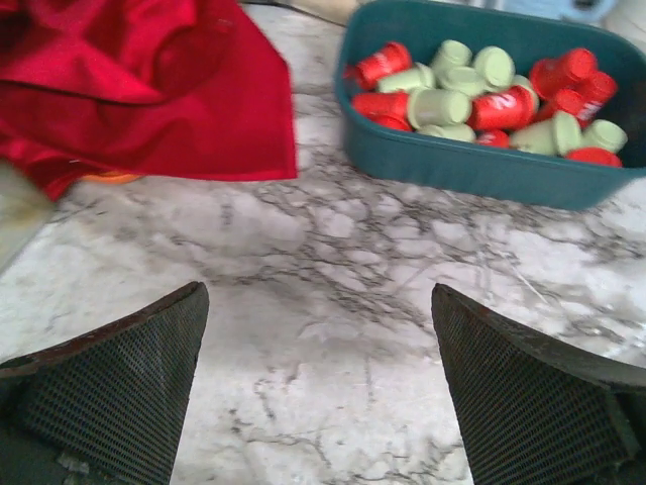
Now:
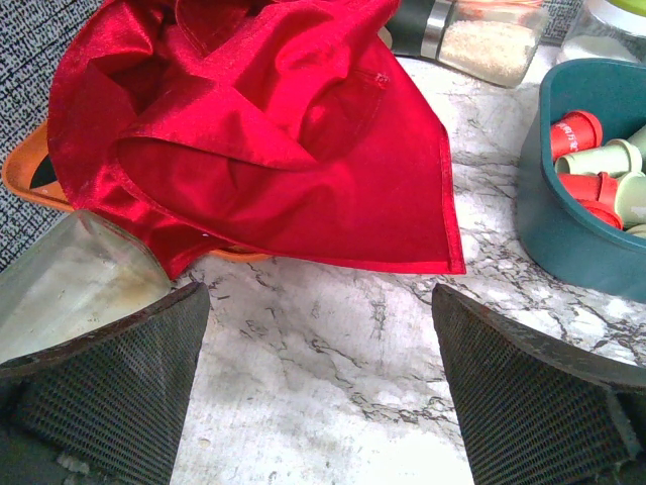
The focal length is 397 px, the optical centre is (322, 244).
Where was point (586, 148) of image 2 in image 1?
[398, 70]
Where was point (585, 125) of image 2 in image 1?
[396, 53]
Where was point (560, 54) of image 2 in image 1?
out of view
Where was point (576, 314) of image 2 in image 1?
[381, 200]
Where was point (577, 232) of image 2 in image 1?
[359, 131]
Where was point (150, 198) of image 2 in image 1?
[23, 135]
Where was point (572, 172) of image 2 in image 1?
[380, 91]
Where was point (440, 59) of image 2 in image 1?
[292, 4]
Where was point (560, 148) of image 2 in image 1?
[376, 72]
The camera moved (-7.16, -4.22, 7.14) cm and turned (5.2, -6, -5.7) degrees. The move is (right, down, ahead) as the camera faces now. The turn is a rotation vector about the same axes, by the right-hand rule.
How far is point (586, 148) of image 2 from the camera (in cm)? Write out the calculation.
Same point in image 1: (398, 70)
Lens distortion: small
Without the rotation = (398, 70) rotated by (-5.2, 6, 5.7) degrees = (454, 118)
Disparity in x = 454 - 586 = -132 px
Pixels from centre = 454 - 322 = 132 px
Depth = (focal length * move right - pixels from centre * move ahead) / disparity = (397 * (-7.16) - 132 * 7.14) / (-132) = (-2842.52 - 942.48) / (-132) = -3785 / (-132) = 28.7 cm
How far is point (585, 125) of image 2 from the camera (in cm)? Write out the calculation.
Same point in image 1: (396, 53)
Lens distortion: small
Without the rotation = (396, 53) rotated by (-5.2, 6, 5.7) degrees = (453, 101)
Disparity in x = 453 - 585 = -132 px
Pixels from centre = 453 - 322 = 131 px
Depth = (focal length * move right - pixels from centre * move ahead) / disparity = (397 * (-7.16) - 131 * 7.14) / (-132) = (-2842.52 - 935.34) / (-132) = -3777.86 / (-132) = 28.6 cm
